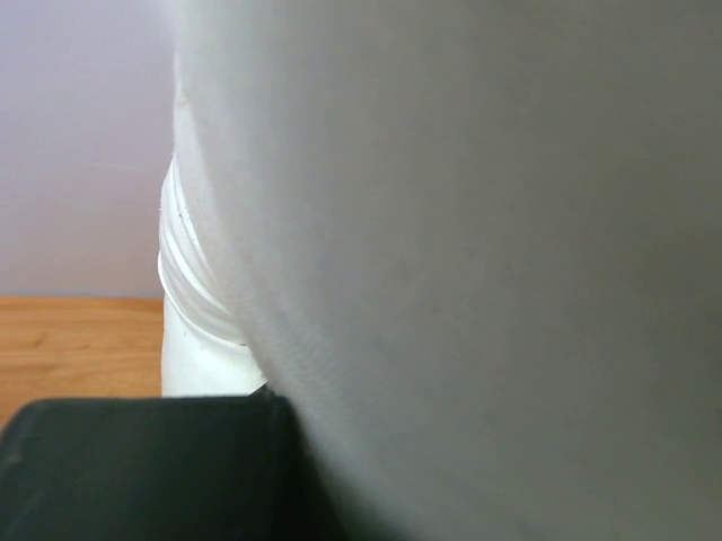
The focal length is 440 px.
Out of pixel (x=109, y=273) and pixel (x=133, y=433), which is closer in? pixel (x=133, y=433)
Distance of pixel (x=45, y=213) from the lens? 55.8 cm
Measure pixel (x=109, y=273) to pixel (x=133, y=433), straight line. 71.0 cm
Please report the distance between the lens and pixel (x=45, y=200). 54.6 cm
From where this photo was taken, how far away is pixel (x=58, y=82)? 45.9 cm
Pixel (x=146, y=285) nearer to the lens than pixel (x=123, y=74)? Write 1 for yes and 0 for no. 0
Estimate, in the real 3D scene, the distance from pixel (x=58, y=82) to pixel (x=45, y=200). 15.9 cm
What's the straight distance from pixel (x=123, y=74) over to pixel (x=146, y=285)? 31.9 cm
